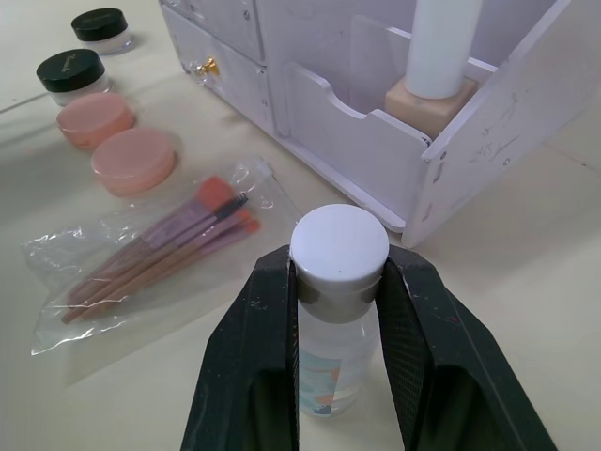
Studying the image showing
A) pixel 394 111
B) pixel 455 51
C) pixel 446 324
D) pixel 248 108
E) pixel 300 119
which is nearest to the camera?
pixel 446 324

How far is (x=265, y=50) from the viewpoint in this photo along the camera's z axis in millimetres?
204

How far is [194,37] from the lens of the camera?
273 millimetres

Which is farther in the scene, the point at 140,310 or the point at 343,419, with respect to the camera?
the point at 140,310

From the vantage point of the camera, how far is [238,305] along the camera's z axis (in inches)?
2.80

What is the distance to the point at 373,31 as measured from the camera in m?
0.21

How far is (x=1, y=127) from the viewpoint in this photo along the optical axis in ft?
0.99

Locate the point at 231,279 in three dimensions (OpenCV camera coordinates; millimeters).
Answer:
(-38, 30, 197)

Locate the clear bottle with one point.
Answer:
(331,361)

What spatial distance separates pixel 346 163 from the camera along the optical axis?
21.0 cm

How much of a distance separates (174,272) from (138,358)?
1.81 inches

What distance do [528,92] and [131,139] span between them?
244mm

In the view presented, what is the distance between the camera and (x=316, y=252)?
0.08 m

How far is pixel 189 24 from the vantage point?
0.880 feet

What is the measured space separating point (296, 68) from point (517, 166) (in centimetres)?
15.1

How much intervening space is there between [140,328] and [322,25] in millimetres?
189

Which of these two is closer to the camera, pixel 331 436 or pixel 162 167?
pixel 331 436

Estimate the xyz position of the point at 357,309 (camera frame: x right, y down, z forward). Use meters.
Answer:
(0.013, 0.021, 0.089)
